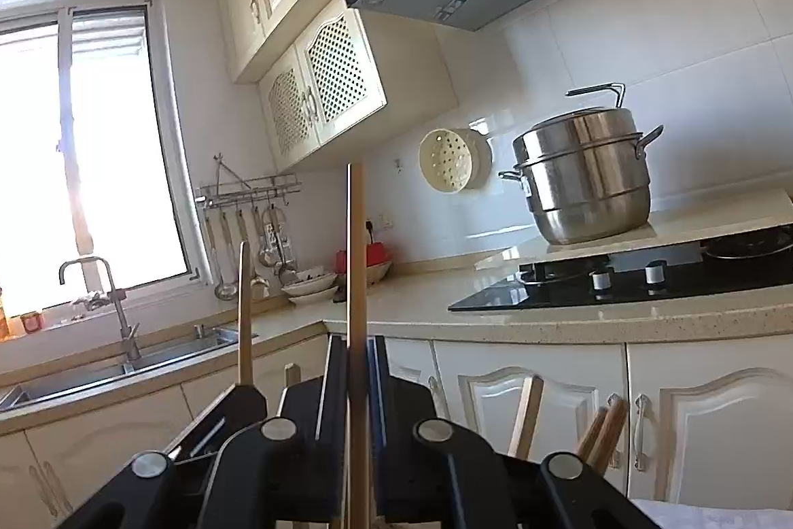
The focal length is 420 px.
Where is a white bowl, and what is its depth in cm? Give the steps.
Pixel: (307, 285)
Opposite edges: (282, 287), (336, 276)
Span in the image = sqrt((336 - 282)^2 + (287 - 276)^2) = 55 px
True span ≈ 21.2 cm
Depth = focal length * true span / span in the image = 420 * 21.2 / 55 = 161.9 cm
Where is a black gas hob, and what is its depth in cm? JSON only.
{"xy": [696, 272], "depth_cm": 53.5}
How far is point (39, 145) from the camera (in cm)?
129.6
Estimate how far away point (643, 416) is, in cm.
47.8
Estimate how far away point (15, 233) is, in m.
1.206
